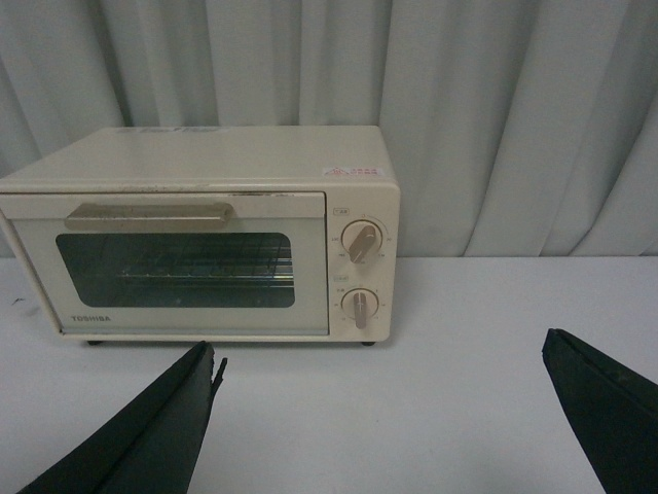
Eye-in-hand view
Relative to the end effector, the beige bar handle seen at (121, 218) falls on the left.
The fingertips would draw even with the beige bar handle seen at (121, 218) after a forward move of 223mm.
